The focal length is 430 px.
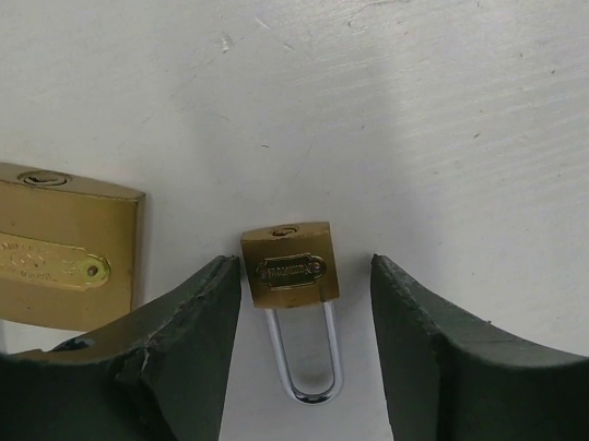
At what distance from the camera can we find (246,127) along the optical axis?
136 millimetres

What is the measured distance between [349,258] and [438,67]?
0.224 feet

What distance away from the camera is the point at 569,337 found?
157mm

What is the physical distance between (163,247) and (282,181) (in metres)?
0.049

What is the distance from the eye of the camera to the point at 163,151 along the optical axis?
14.0 cm

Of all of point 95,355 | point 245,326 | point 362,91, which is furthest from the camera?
point 245,326

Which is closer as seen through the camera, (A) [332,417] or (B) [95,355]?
(B) [95,355]

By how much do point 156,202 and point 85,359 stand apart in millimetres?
93

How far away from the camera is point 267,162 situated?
140 mm

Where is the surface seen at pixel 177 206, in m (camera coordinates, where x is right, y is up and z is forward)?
(-0.040, 0.005, 0.147)

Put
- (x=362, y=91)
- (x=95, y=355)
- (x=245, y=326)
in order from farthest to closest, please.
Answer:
(x=245, y=326)
(x=362, y=91)
(x=95, y=355)

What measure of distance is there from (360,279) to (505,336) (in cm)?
7.6

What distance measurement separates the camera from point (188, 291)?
0.347 feet

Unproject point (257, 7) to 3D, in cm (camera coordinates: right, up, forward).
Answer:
(-1.1, 6.3, 12.5)

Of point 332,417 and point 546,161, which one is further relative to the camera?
point 332,417

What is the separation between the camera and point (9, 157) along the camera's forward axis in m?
0.143

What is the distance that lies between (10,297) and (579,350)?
204 millimetres

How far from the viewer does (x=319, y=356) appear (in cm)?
16.5

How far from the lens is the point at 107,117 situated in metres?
0.137

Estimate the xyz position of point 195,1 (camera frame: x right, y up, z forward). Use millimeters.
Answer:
(-29, 64, 125)

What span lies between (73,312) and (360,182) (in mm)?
104

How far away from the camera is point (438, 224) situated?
14.4 centimetres

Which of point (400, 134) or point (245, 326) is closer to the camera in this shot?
point (400, 134)
